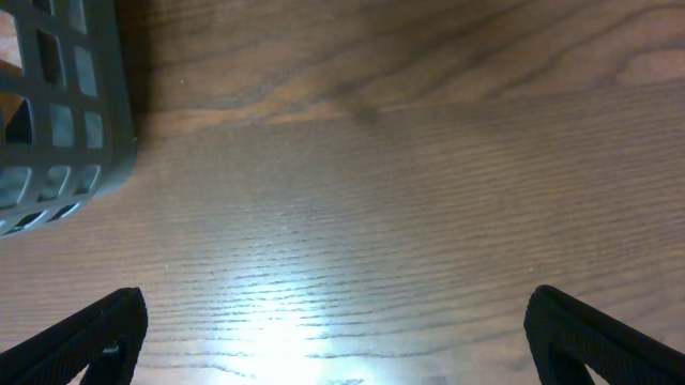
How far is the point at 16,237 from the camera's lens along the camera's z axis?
257 mm

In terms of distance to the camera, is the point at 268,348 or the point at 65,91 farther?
the point at 268,348

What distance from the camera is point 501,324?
22.9 centimetres

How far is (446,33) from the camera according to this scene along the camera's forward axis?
0.716 ft

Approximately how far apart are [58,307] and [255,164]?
0.188 m

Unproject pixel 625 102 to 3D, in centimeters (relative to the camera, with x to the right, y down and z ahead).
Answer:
(17.6, -5.4, 21.1)

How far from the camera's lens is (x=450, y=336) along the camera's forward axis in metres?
0.232

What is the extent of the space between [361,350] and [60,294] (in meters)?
0.227

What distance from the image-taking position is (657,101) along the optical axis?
20.9 cm

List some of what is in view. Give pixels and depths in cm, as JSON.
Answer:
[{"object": "container", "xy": [64, 107], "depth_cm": 17.1}]

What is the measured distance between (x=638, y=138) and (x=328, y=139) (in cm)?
19.3

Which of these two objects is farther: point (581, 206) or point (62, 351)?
point (581, 206)

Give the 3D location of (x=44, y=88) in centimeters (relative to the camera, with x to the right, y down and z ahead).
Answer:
(-13.7, -4.8, 16.0)

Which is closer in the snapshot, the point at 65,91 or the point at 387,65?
the point at 65,91

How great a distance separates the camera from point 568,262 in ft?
0.727

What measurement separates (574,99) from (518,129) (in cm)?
3.8

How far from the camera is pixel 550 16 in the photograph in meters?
0.212

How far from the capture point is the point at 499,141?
0.722 feet
